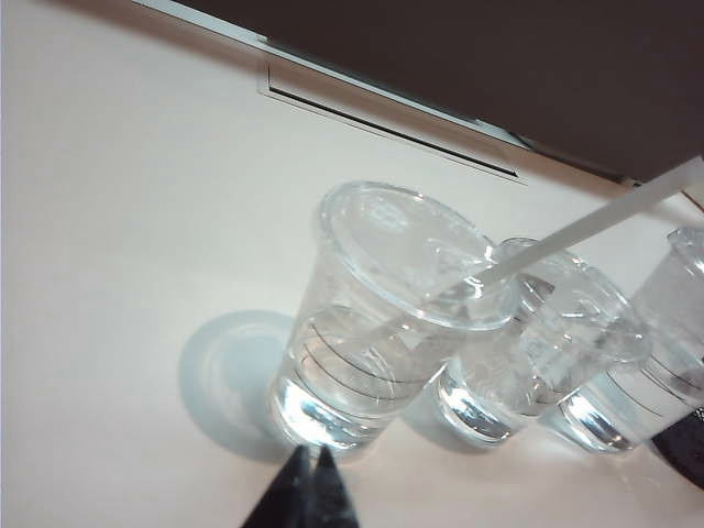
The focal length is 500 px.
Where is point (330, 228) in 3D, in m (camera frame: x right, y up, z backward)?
(-0.012, 0.015, -0.199)

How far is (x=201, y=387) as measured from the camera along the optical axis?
0.876 ft

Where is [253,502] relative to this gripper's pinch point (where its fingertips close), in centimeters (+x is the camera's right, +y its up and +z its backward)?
(-4.1, -7.2, -13.8)

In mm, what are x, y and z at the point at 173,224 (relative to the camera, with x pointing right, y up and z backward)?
(-134, 29, -357)

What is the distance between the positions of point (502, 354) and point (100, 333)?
0.217 metres

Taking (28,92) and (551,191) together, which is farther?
(551,191)

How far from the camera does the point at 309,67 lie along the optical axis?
0.741m

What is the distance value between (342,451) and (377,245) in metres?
0.120

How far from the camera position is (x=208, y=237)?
14.31 inches

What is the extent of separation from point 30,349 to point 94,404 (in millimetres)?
44

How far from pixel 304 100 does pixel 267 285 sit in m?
0.369

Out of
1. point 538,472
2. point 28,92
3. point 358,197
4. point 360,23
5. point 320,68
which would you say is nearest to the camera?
point 358,197

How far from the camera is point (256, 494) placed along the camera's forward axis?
23.7cm

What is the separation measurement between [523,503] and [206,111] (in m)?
0.444

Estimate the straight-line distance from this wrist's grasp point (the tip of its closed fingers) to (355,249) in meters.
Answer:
0.112

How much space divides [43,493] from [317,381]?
11.9cm

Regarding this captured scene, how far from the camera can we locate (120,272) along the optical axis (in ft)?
1.001

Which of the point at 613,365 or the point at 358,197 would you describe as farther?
the point at 613,365

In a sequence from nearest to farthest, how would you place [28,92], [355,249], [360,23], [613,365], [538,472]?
1. [355,249]
2. [613,365]
3. [538,472]
4. [28,92]
5. [360,23]

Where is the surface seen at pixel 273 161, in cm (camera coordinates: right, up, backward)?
(-8.6, 10.2, -48.8)

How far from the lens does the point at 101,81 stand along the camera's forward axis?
0.469 metres

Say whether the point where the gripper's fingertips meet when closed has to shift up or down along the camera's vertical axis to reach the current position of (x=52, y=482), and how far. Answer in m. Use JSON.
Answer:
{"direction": "down", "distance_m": 0.052}

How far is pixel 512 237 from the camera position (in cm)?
57.9

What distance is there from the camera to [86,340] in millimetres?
261

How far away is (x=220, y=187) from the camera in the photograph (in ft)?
1.367

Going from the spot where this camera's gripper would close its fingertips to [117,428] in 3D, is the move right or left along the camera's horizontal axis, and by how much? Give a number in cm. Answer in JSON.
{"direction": "left", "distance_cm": 10.4}

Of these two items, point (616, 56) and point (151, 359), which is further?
point (616, 56)
